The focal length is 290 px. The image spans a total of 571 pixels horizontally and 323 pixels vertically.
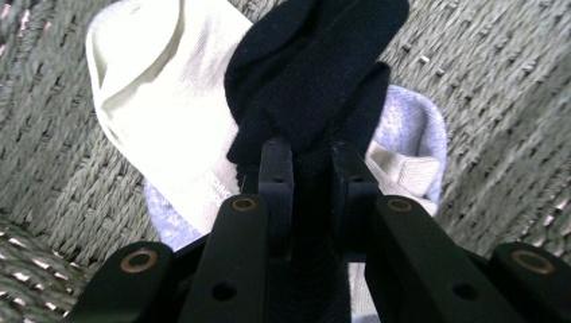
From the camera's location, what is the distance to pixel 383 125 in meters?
0.135

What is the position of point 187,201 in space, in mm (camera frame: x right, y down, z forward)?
(-40, 16, 121)

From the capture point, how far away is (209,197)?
0.392 ft

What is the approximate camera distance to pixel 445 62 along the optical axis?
0.136 m

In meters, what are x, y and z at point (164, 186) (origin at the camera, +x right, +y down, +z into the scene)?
(-0.051, 0.010, 0.124)

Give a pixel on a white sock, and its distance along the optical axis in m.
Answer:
(162, 115), 0.123 m

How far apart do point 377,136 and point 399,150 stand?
1.1 centimetres

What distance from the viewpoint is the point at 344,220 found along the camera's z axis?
8.2 centimetres

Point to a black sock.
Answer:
(317, 74)

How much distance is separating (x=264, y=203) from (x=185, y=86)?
73mm

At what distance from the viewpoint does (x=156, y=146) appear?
12.5 cm

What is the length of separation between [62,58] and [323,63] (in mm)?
123

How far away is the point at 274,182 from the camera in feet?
0.257

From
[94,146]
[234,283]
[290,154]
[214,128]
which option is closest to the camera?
[234,283]

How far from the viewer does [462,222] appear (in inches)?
6.06

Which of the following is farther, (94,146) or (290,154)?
(94,146)

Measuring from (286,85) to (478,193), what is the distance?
0.397 ft

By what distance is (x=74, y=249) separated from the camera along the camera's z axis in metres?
0.156

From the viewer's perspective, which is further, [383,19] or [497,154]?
[497,154]
